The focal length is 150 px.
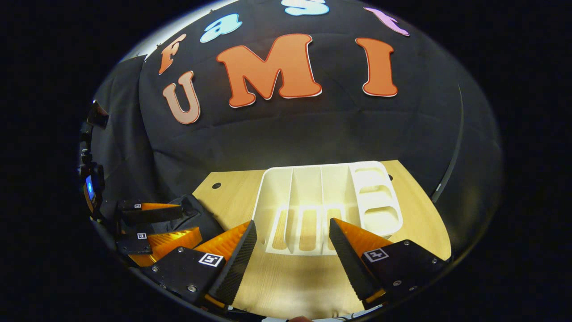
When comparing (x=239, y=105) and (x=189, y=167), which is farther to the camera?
(x=189, y=167)

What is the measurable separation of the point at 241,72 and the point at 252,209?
58.5 cm

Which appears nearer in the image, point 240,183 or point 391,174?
point 391,174

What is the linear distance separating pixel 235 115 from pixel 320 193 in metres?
0.470

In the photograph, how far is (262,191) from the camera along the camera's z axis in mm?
381

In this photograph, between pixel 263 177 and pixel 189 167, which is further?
pixel 189 167

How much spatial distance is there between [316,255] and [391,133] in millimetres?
569

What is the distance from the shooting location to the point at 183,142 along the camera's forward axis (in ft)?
2.229

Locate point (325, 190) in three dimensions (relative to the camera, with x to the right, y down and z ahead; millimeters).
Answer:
(120, 90, 429)

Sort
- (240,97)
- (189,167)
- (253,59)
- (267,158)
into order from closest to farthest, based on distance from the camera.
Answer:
(253,59)
(240,97)
(267,158)
(189,167)

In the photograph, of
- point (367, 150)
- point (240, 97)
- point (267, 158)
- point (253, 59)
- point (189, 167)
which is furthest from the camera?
point (189, 167)

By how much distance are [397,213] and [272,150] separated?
21.77 inches

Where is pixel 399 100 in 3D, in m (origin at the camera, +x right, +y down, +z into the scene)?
(0.416, -0.272, 0.352)

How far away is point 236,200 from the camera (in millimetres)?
585

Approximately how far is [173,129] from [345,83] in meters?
0.906

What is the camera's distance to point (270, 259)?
0.319 m

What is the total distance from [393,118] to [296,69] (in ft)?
1.347

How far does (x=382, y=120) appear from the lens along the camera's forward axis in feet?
1.415

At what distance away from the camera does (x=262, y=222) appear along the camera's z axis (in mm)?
354

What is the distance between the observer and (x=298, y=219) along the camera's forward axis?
0.436 metres

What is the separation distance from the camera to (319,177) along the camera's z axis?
40.4 cm

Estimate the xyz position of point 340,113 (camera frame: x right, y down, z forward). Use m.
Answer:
(0.190, -0.208, 0.457)

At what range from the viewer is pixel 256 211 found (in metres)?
0.329
